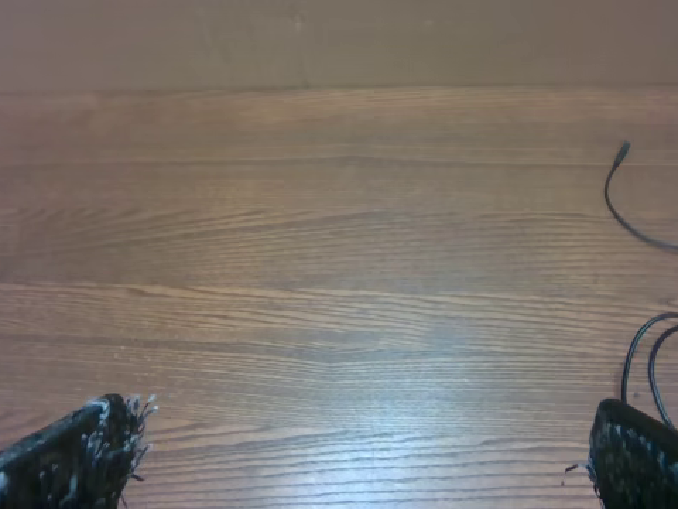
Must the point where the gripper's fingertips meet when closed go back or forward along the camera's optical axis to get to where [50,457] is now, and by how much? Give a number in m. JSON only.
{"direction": "back", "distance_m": 0.024}

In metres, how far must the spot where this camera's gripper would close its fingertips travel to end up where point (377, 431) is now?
0.41

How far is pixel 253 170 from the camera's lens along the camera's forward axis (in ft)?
2.26

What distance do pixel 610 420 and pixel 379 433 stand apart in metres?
0.42

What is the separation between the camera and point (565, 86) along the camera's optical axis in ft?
2.31

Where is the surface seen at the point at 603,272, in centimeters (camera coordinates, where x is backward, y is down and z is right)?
(-53.3, 2.1, 32.2)

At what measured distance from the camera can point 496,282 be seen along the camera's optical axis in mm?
545

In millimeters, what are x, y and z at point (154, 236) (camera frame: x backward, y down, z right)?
(-646, -24, -251)

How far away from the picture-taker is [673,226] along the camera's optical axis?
0.55 meters

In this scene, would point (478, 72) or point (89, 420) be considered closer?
point (89, 420)

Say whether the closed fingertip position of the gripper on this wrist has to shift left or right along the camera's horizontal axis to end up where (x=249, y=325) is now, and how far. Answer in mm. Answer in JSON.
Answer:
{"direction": "left", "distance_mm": 112}

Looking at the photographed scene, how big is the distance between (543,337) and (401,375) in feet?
0.55

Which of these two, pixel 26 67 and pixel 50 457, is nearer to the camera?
pixel 50 457

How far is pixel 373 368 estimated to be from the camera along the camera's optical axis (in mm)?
512

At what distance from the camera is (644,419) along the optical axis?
77 millimetres

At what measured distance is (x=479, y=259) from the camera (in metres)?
0.56

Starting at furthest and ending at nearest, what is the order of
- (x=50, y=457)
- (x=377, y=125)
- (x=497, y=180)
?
(x=377, y=125), (x=497, y=180), (x=50, y=457)

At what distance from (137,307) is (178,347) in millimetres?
84

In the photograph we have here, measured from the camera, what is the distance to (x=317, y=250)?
0.60 meters

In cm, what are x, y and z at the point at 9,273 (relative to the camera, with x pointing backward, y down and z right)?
(-64.3, 2.5, -44.1)

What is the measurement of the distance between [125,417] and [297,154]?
2.073ft

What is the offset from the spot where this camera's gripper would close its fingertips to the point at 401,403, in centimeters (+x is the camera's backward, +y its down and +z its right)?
(-39.3, 12.5, 6.2)

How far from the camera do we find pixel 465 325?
523 millimetres

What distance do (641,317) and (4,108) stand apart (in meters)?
1.04

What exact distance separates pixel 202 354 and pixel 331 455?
0.627ft

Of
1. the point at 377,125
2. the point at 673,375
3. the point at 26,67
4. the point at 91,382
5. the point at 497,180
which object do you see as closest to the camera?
the point at 673,375
